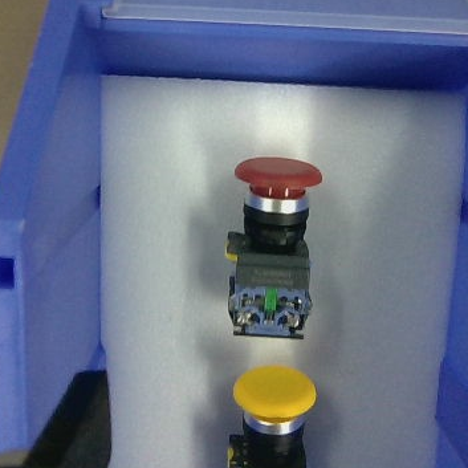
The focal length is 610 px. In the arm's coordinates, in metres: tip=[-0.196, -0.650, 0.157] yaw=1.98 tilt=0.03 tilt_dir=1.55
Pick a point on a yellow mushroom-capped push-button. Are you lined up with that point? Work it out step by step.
Yellow mushroom-capped push-button: pixel (273, 393)
Going straight down, the gripper lands at: (271, 272)
Gap right in the image ≈ 0.001 m
Gap up in the image ≈ -0.063 m
Image right, in the arm's axes = (cos(yaw), sin(yaw)) = (cos(1.98), sin(1.98)) = (-0.398, 0.917)
Image up, in the arm's axes = (-sin(yaw), cos(yaw)) = (-0.917, -0.398)
Move = gap right × image right + gap up × image up = 0.001 × (-0.398, 0.917) + (-0.063) × (-0.917, -0.398) = (0.057, 0.026) m
Target = tip + move = (-0.196, -0.650) + (0.057, 0.026) = (-0.139, -0.624) m
Distance to move = √(0.057² + 0.026²) = 0.063 m
Lined up (within 0.02 m)? 0.063 ≥ 0.02, so no
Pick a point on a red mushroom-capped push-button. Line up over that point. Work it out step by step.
Red mushroom-capped push-button: pixel (276, 178)
Going straight down, the gripper lands at: (271, 272)
Gap right in the image ≈ 0.003 m
Gap up in the image ≈ 0.041 m
Image right, in the arm's axes = (cos(yaw), sin(yaw)) = (cos(1.98), sin(1.98)) = (-0.398, 0.917)
Image up, in the arm's axes = (-sin(yaw), cos(yaw)) = (-0.917, -0.398)
Move = gap right × image right + gap up × image up = 0.003 × (-0.398, 0.917) + 0.041 × (-0.917, -0.398) = (-0.039, -0.014) m
Target = tip + move = (-0.196, -0.650) + (-0.039, -0.014) = (-0.235, -0.664) m
Distance to move = √((-0.039)² + (-0.014)²) = 0.041 m
Lined up already (within 0.02 m)? 0.041 ≥ 0.02, so no
